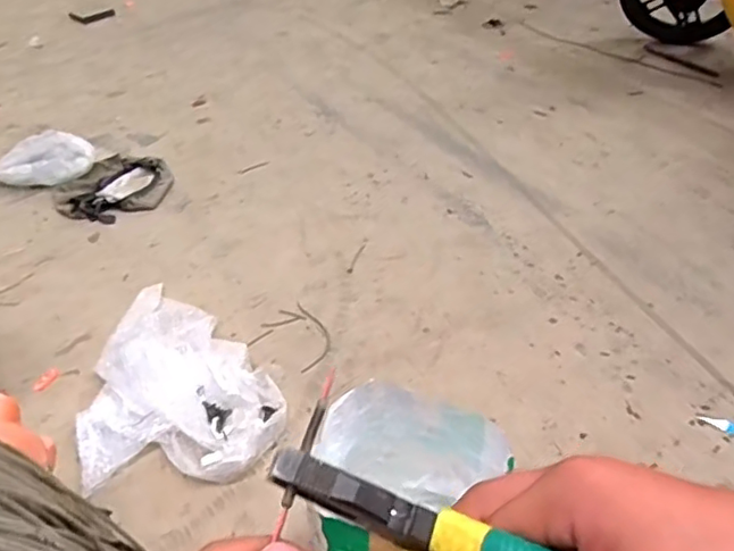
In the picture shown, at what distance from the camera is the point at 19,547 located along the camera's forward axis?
1.298 ft

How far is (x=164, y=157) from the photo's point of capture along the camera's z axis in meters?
1.953

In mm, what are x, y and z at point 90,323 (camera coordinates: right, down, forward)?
(-587, 101, 1392)

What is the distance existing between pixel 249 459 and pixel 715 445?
71.9cm

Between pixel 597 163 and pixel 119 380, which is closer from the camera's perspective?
pixel 119 380

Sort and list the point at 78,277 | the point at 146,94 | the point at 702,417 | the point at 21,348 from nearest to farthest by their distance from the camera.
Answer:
the point at 702,417
the point at 21,348
the point at 78,277
the point at 146,94

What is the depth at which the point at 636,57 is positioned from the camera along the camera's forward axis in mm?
2164

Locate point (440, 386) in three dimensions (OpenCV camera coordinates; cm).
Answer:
(12.8, 19.4, 113.6)

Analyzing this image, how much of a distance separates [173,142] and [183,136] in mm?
37

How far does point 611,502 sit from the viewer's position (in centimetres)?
23.3

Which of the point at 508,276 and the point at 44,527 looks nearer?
the point at 44,527

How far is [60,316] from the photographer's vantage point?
1424mm

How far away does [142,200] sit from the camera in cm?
173.3

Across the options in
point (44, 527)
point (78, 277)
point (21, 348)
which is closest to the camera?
point (44, 527)

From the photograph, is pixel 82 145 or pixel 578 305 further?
pixel 82 145

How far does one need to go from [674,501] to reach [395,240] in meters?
1.259

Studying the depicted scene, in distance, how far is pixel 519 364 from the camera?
45.90 inches

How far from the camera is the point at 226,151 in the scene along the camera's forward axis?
1.925 m

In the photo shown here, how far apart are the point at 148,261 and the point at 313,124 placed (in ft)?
2.398

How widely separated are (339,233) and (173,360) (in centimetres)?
51.6

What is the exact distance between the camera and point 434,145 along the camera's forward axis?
71.94 inches

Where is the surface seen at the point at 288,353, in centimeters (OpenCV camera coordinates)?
(-15.0, 14.9, 124.6)

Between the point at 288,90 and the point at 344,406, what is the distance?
165.1cm
